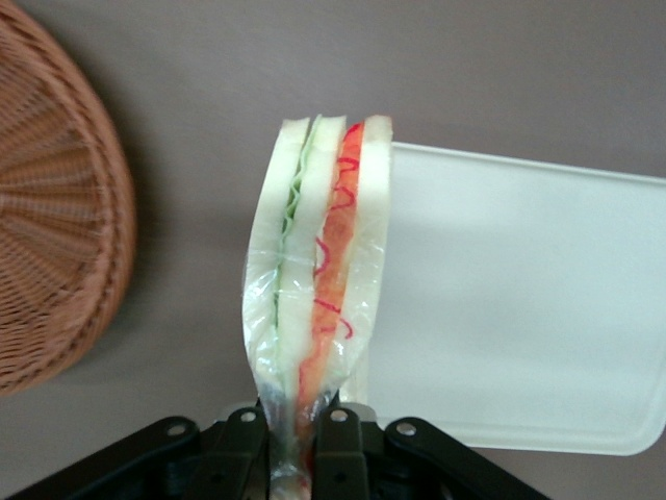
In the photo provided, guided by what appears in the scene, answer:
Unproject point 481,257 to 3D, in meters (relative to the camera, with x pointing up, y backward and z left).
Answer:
(-0.002, -0.341, -0.123)

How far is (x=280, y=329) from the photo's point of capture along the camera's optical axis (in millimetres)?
138

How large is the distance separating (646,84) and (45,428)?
58.2 centimetres

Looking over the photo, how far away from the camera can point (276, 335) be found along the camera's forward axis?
0.453ft

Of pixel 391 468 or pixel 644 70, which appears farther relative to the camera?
pixel 644 70

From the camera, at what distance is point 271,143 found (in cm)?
30.8

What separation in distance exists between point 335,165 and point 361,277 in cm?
4.6

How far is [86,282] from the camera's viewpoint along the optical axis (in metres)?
0.312

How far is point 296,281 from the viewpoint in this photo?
0.466 feet

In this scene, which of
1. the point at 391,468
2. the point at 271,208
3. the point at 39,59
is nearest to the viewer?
the point at 391,468

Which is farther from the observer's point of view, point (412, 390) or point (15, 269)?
point (412, 390)

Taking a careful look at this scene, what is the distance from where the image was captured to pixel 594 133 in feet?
1.053

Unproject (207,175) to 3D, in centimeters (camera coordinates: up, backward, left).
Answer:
(6.2, -31.1, 9.9)

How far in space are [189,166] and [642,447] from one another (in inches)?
19.85

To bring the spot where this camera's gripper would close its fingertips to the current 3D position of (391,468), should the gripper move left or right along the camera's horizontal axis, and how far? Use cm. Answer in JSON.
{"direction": "right", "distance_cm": 2.7}

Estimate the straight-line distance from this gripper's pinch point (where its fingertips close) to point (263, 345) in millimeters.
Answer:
37

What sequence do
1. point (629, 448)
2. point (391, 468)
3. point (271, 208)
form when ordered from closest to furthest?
point (391, 468)
point (271, 208)
point (629, 448)

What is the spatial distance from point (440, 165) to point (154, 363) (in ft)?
0.963

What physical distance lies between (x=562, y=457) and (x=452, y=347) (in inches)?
7.03

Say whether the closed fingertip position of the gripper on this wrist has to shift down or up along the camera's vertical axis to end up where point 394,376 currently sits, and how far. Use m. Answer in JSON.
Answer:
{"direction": "down", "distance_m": 0.058}

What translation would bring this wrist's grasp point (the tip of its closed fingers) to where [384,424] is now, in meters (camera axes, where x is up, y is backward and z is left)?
(-0.107, -0.216, -0.058)

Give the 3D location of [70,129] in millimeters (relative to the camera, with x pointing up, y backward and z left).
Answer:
(89, -282, 187)

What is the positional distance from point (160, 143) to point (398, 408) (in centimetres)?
30.5

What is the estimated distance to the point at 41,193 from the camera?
294 mm

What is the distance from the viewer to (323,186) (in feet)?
0.503

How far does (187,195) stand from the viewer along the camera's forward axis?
314mm

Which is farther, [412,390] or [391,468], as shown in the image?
[412,390]
